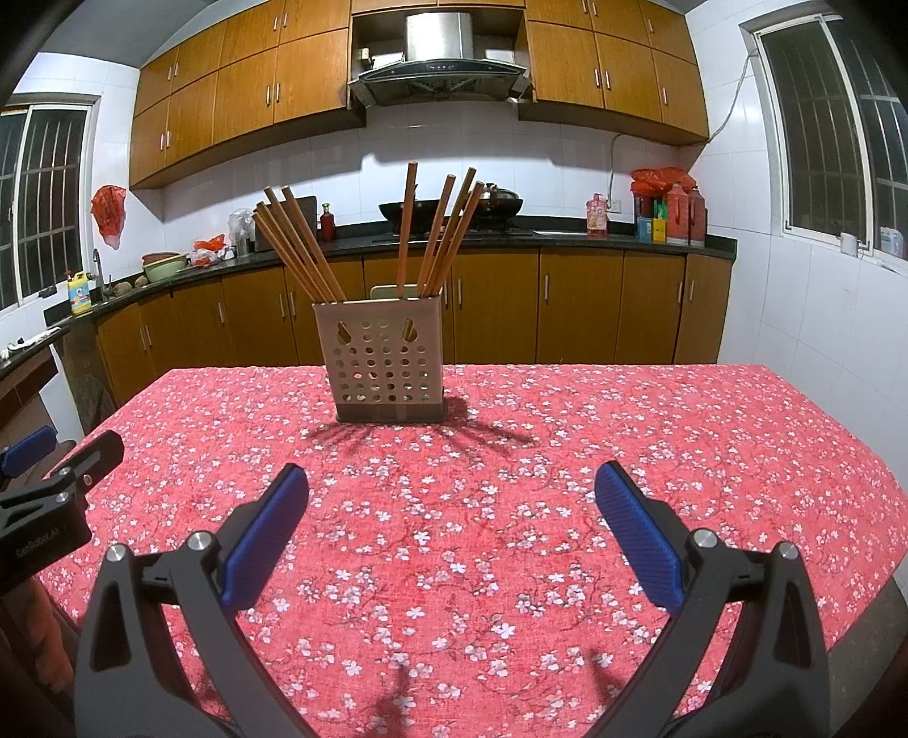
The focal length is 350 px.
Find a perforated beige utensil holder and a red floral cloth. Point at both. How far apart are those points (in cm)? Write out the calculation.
Perforated beige utensil holder: at (379, 347), depth: about 35.5 cm
Red floral cloth: at (452, 585), depth: about 20.2 cm
Offset in the image plane: about 18.4 cm
Depth offset = 35.5 - 20.2 = 15.3 cm
Straight-line distance = sqrt(offset in the image plane^2 + depth offset^2) = sqrt(18.4^2 + 15.3^2) = 23.9 cm
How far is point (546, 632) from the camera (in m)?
0.164
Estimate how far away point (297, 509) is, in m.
0.100
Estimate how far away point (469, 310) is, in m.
1.516
